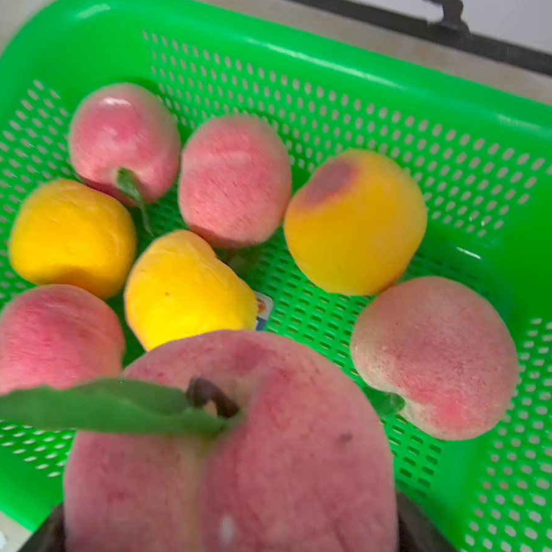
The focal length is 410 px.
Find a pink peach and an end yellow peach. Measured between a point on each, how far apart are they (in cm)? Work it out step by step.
Pink peach: at (434, 351), depth ≈ 20.5 cm
End yellow peach: at (356, 217), depth ≈ 22.3 cm
Offset in the image plane ≈ 7.3 cm
Depth offset = 22.3 - 20.5 = 1.8 cm
Distance = √(offset in the image plane² + depth offset²) = √(7.3² + 1.8²) = 7.5 cm
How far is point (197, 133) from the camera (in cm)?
25.1
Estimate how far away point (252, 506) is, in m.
0.070
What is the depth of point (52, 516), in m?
0.087
